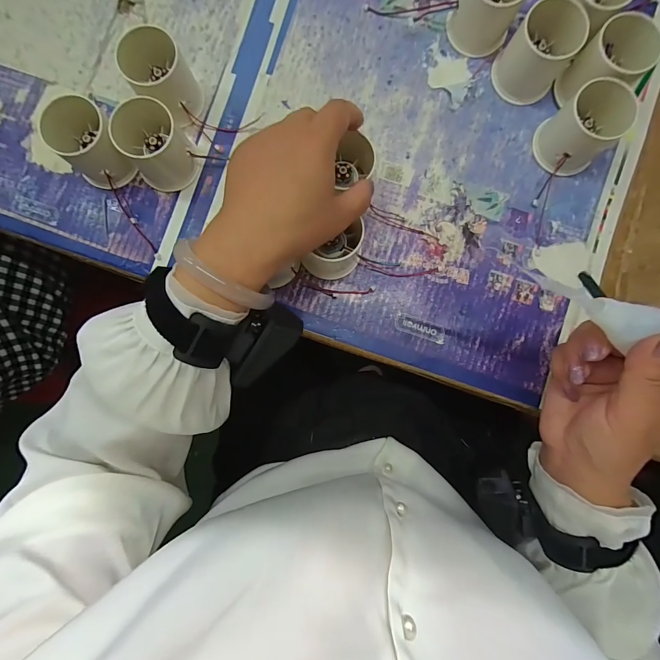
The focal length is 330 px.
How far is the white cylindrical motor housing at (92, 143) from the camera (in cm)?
28.3
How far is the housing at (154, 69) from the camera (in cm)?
28.7
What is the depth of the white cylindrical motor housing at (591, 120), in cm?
28.3
